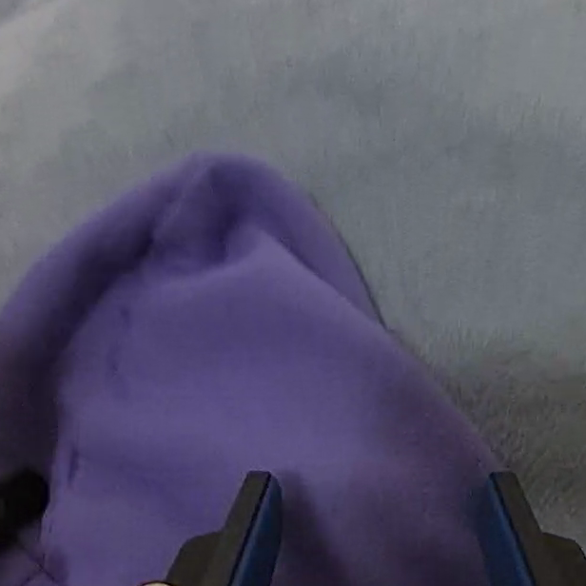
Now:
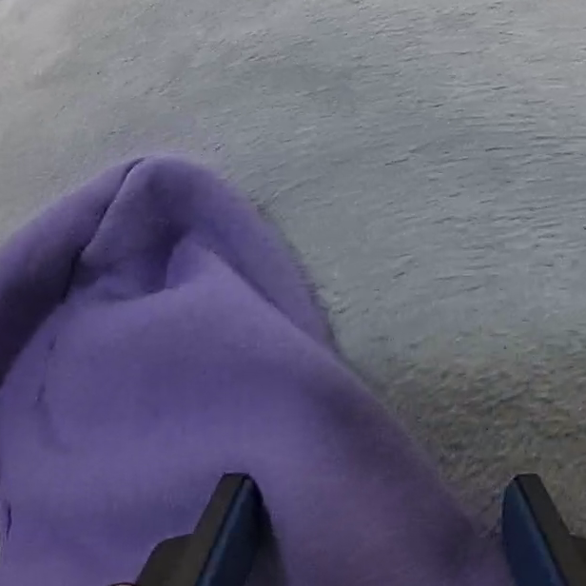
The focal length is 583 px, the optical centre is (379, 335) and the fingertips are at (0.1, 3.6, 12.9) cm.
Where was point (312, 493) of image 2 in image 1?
[351, 459]
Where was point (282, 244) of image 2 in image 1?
[332, 228]
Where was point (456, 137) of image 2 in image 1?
[475, 141]
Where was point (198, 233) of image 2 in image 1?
[256, 217]
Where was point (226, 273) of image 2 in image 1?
[281, 252]
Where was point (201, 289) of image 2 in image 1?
[258, 264]
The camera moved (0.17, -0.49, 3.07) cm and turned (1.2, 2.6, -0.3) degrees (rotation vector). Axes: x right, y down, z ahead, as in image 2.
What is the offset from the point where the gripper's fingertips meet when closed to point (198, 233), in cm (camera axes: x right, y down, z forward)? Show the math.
In image 1: (256, 217)
Lens distortion: too large to triangulate
Depth by eye ≈ 15.2 cm
Right of the camera ≈ -4.9 cm
Down from the camera ≈ -2.8 cm
Offset = (right, down, depth) - fingertips = (-4.9, -2.8, 15.2) - (0.1, 3.6, 12.9) = (-5.0, -6.4, 2.3) cm
Between the fingers? no
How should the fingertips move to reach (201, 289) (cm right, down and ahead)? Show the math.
In image 1: (258, 264)
Lens distortion: too large to triangulate
Depth by eye ≈ 14.0 cm
Right of the camera = (x - centre x) × depth / focal length = (201 - 379) × 14.0 / 583 = -4.3 cm
Down from the camera = (y - centre y) × depth / focal length = (289 - 335) × 14.0 / 583 = -1.1 cm
Offset = (right, down, depth) - fingertips = (-4.3, -1.1, 14.0) - (0.1, 3.6, 12.9) = (-4.4, -4.7, 1.1) cm
Between the fingers? no
